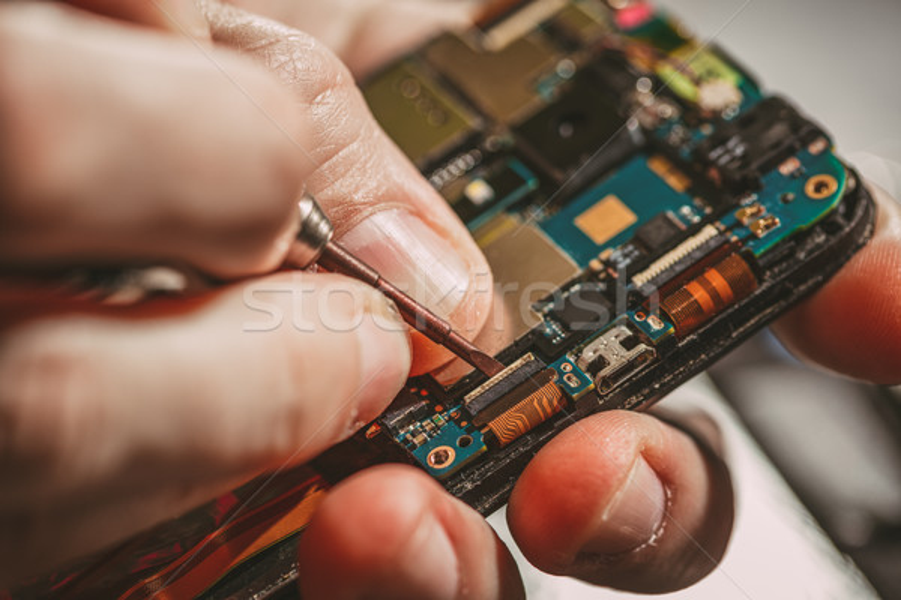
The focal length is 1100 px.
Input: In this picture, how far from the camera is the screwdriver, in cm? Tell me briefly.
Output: 11.1 cm from the camera.
